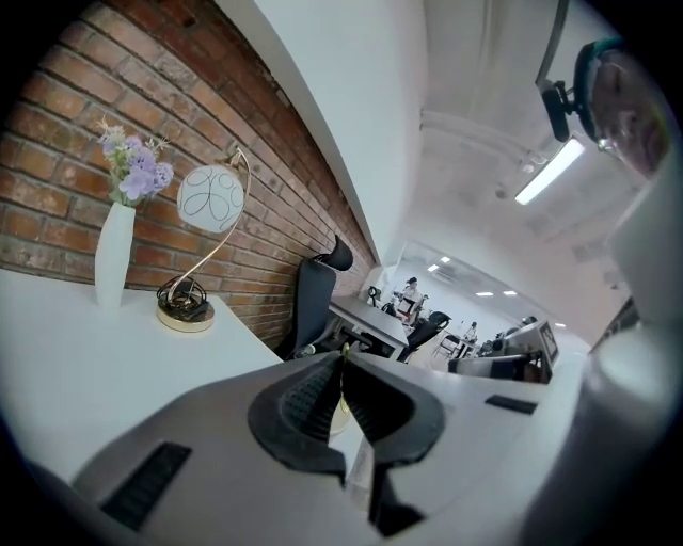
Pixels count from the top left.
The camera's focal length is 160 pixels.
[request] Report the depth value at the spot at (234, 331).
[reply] about 0.4 m
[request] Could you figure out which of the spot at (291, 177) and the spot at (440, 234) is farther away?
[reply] the spot at (440, 234)
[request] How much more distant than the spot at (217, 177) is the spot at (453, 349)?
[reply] about 3.6 m
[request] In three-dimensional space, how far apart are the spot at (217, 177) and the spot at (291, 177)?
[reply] about 0.4 m
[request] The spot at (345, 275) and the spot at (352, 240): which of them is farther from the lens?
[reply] the spot at (345, 275)
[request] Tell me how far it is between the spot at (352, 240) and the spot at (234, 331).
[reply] about 1.2 m
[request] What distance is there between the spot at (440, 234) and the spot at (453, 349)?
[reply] about 3.4 m
